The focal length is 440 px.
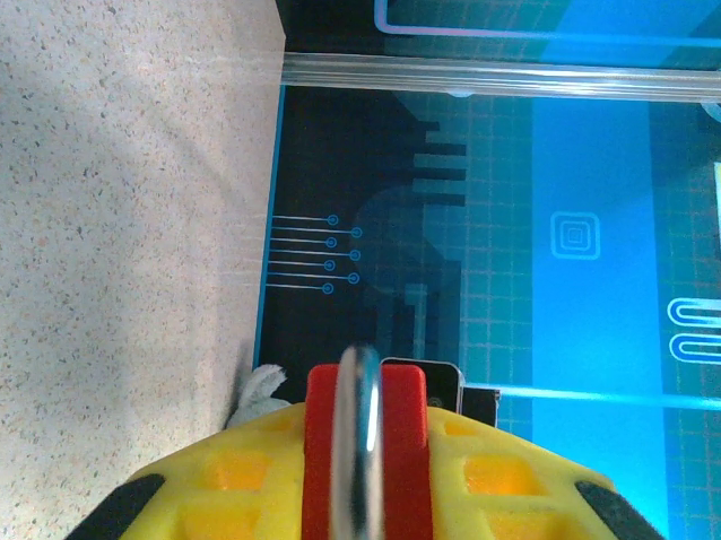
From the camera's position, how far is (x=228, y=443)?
0.239 feet

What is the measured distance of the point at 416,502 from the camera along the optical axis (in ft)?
0.218

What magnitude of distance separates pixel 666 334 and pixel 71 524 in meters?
0.750

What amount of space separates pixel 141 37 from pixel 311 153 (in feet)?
1.487

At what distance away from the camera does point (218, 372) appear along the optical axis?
0.466 meters

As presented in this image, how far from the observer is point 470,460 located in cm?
6.8

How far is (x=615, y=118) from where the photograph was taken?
0.717m

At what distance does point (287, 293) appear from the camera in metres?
0.687

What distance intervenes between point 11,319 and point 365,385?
0.198 m

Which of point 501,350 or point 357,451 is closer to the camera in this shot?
point 357,451

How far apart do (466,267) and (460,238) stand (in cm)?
4.6

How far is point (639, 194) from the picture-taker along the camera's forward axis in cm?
69.5

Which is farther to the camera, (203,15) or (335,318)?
(335,318)

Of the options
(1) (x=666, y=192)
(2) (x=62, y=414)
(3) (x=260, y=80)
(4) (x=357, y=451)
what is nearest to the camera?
(4) (x=357, y=451)

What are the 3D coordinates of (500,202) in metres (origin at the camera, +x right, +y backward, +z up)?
(0.223, -0.704, 0.108)

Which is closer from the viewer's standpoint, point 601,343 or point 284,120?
point 601,343

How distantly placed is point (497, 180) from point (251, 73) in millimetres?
409

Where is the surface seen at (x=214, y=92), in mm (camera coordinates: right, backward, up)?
(-137, -408, 166)

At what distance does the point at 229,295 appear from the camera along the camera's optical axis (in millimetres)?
491

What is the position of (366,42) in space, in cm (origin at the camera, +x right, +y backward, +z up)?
(1.0, -68.4, 35.6)

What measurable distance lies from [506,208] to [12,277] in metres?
0.648

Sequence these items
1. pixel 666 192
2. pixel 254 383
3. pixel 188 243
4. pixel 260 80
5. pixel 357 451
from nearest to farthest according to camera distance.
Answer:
pixel 357 451, pixel 188 243, pixel 254 383, pixel 260 80, pixel 666 192

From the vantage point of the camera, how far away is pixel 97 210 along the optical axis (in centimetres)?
24.7
